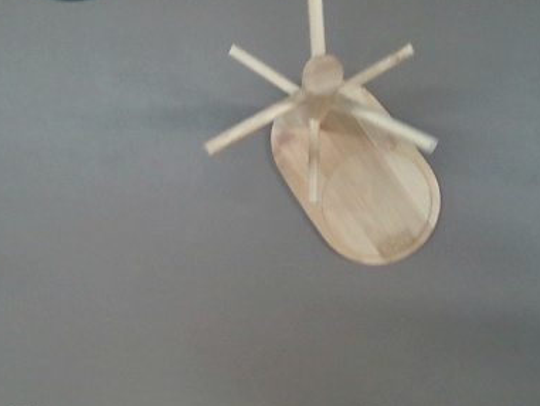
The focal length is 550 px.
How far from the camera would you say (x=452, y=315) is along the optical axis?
629 mm

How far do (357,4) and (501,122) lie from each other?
0.657ft

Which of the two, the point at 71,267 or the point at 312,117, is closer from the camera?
the point at 312,117

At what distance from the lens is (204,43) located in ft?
2.054

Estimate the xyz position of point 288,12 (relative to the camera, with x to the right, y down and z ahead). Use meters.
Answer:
(0.019, -0.209, 0.619)

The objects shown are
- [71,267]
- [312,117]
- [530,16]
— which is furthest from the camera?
[71,267]

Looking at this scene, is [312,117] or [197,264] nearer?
[312,117]

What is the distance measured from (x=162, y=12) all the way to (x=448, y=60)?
1.049 feet

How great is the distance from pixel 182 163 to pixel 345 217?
0.196 meters

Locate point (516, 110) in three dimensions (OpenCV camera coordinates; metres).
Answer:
(0.264, -0.099, 0.612)

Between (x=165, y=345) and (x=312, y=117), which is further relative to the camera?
(x=165, y=345)

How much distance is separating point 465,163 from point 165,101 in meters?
0.343

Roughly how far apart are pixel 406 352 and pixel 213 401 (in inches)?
9.29

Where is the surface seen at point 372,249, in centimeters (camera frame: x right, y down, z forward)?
(11.3, 5.2, 62.2)

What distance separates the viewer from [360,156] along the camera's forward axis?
24.23 inches

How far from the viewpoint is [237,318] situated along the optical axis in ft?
2.110

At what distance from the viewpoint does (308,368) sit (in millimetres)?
642

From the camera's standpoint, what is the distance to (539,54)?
608mm

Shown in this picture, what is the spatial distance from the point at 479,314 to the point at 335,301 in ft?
0.532

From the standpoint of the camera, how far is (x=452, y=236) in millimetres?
624

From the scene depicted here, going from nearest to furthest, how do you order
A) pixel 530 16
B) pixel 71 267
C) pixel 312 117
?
1. pixel 312 117
2. pixel 530 16
3. pixel 71 267

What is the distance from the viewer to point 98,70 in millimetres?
635

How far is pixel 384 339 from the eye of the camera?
0.635m
